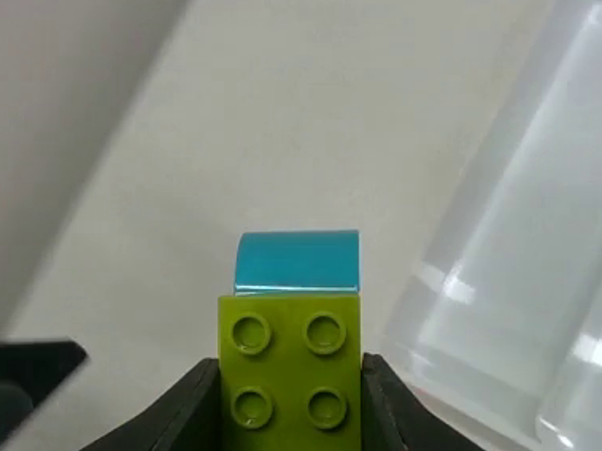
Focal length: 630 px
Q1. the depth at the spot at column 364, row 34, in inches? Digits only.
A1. 19.9

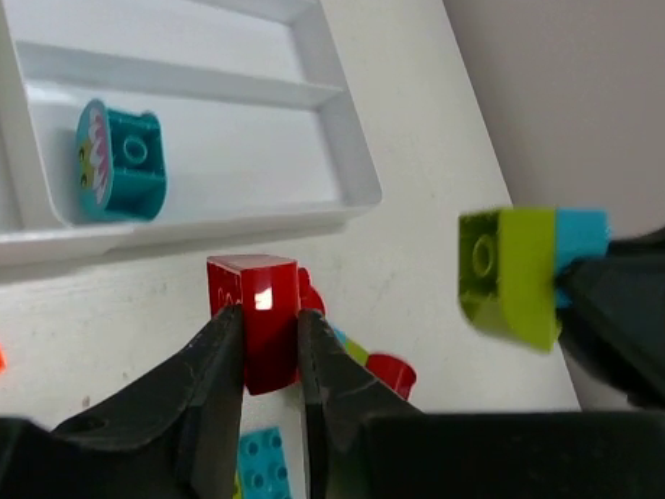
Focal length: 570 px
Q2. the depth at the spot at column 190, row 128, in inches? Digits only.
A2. 14.6

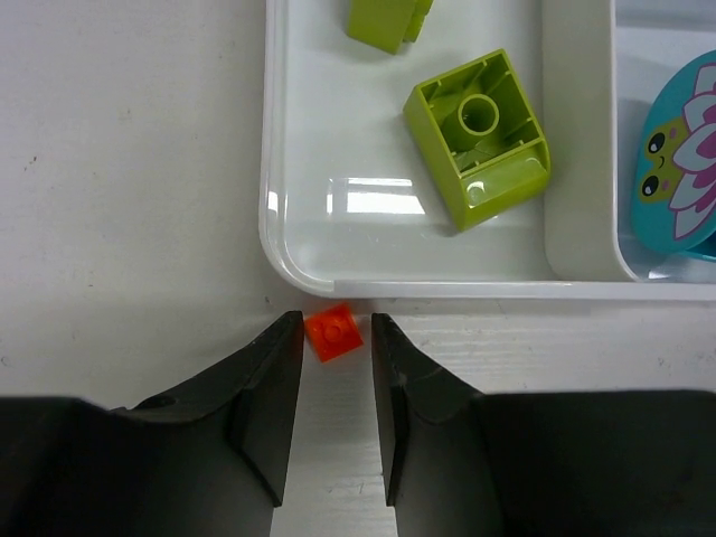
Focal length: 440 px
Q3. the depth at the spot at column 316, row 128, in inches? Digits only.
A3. 6.0

